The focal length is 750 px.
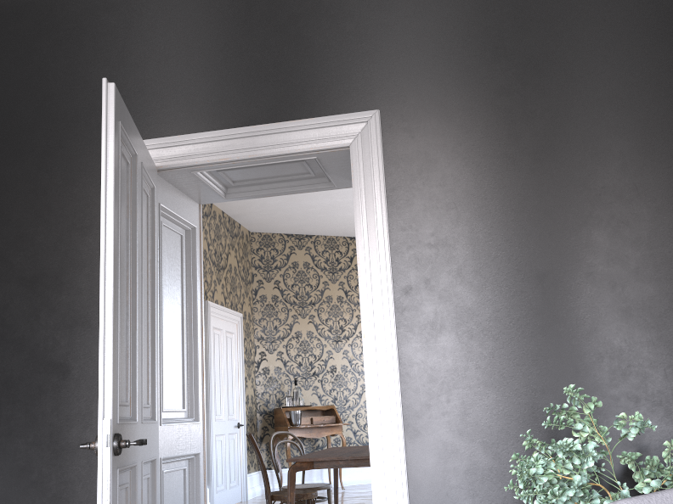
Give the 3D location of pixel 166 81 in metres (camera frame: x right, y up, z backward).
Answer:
(-0.92, 0.92, -4.05)

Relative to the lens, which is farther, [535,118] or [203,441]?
[203,441]

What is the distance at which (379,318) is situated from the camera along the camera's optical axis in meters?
3.57

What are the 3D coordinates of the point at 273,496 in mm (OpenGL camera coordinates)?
(-487, -1884, -5803)

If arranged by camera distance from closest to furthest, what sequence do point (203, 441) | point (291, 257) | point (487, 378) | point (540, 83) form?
point (487, 378) < point (540, 83) < point (203, 441) < point (291, 257)

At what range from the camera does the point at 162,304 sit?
4026mm

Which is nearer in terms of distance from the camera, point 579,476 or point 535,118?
point 579,476

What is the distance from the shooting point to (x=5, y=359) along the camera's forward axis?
12.8 feet

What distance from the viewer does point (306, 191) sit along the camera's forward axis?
177 inches

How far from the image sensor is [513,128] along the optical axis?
3.64m

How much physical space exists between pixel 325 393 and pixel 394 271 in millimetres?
8295

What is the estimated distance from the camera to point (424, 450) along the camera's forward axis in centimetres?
342

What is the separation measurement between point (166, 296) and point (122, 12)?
63.4 inches

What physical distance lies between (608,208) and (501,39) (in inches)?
39.1

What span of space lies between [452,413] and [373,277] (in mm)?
728

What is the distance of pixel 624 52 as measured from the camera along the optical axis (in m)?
3.61

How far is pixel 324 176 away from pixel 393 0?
105 centimetres

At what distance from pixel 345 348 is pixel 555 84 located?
8656 mm

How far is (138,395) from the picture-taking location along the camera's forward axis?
10.4 feet

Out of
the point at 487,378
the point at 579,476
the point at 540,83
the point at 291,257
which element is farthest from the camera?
the point at 291,257

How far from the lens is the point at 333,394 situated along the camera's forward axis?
11.7 m

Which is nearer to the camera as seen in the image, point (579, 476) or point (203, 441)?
point (579, 476)

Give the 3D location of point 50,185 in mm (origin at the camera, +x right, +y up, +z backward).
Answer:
(-1546, 361, -4060)
